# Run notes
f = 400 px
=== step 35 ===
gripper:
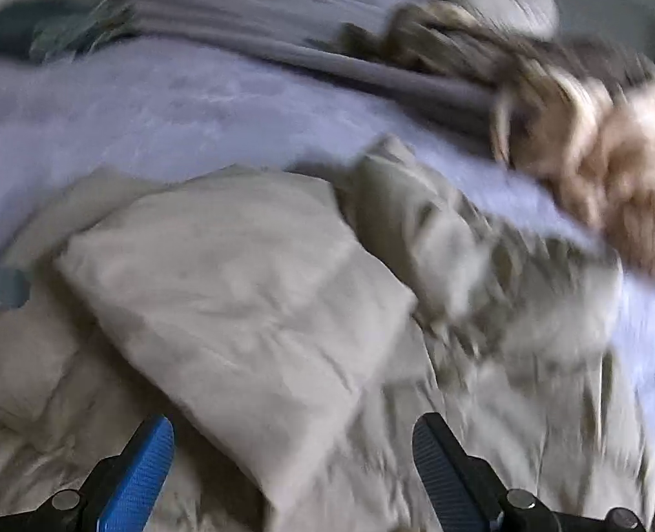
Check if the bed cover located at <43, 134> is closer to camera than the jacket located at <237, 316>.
no

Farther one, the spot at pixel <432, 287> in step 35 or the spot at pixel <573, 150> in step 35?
spot at pixel <573, 150> in step 35

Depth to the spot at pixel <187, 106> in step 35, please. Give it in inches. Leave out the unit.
13.8

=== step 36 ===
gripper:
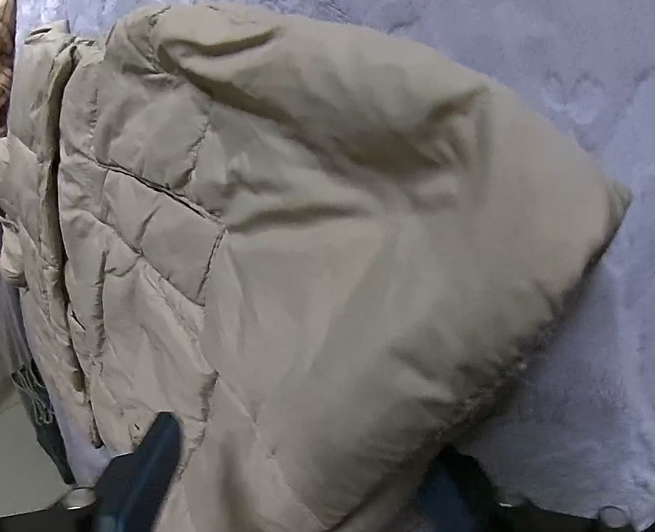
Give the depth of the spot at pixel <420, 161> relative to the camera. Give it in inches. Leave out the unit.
3.4

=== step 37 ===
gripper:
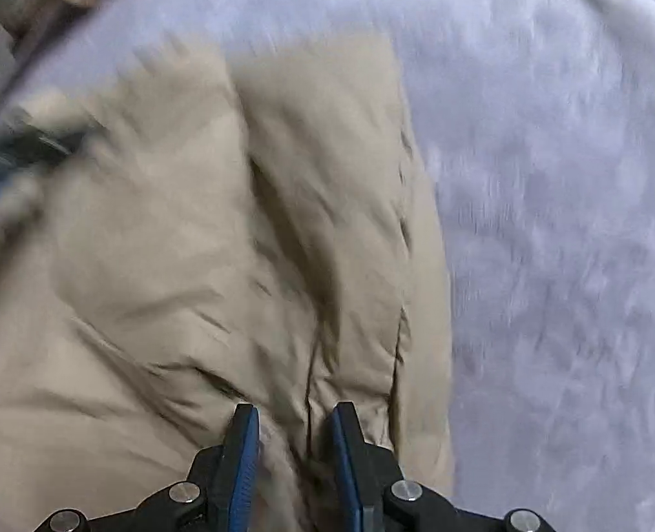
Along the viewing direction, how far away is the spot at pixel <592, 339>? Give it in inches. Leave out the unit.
5.1

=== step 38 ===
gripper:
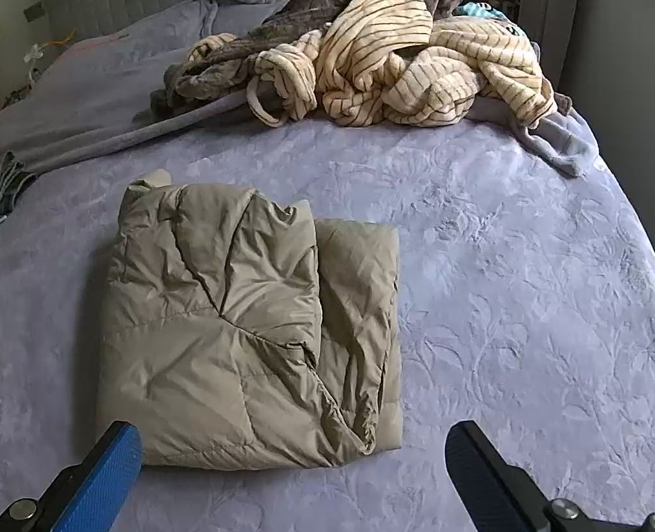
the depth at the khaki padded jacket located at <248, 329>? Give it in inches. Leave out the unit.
11.9

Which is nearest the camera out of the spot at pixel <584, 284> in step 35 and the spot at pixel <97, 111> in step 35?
spot at pixel <584, 284> in step 35

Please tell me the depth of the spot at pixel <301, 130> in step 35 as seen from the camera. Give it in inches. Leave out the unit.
14.4

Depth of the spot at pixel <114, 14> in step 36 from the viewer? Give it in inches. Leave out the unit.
7.9

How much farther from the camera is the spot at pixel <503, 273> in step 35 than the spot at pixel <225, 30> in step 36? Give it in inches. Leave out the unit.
5.4

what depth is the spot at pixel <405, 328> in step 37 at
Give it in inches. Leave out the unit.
4.8

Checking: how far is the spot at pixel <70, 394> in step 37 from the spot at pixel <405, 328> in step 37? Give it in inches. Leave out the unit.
5.0

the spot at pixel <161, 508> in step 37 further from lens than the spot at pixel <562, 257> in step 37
no

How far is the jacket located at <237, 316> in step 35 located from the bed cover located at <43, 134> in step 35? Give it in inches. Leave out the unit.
11.0

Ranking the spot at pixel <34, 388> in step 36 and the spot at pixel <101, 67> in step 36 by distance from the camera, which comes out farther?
spot at pixel <34, 388> in step 36

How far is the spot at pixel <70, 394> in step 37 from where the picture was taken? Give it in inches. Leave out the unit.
4.8

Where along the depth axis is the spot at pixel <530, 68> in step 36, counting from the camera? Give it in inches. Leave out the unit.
3.1

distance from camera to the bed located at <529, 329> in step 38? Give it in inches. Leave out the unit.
15.1

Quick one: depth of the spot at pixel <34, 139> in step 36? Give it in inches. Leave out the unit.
9.3

